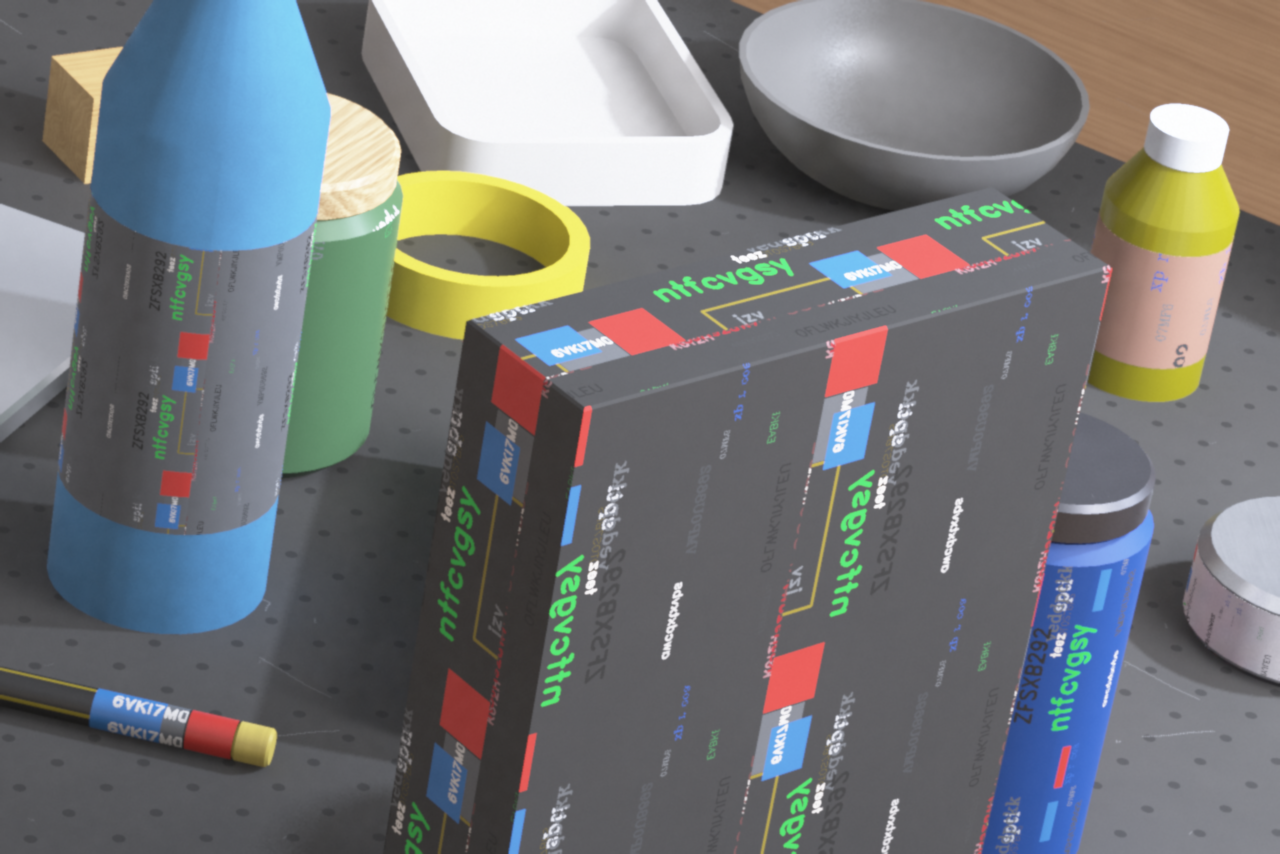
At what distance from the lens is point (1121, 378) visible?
207.3cm

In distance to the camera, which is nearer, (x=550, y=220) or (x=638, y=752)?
(x=638, y=752)

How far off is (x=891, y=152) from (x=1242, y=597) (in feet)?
1.003

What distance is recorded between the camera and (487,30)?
2.257 metres

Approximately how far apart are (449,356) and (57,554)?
0.775ft

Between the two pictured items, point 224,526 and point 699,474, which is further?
point 224,526

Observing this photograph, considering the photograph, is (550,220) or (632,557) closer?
(632,557)

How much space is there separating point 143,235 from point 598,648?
31.8 centimetres

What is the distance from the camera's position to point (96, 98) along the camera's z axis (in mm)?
2080

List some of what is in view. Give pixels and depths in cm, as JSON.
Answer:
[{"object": "bottle", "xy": [1163, 257], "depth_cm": 204.5}]

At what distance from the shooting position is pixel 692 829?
157.6cm

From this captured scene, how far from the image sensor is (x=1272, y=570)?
1.911 metres

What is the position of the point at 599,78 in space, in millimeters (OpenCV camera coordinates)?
(-17, -145, 2240)

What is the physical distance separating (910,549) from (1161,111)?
0.513 metres

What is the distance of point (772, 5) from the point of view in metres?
4.391

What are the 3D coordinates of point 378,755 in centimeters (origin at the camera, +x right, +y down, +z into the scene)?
(-8.7, 10.9, 178.6)

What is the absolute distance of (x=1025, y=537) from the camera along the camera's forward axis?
5.285 ft

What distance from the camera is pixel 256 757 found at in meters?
1.763
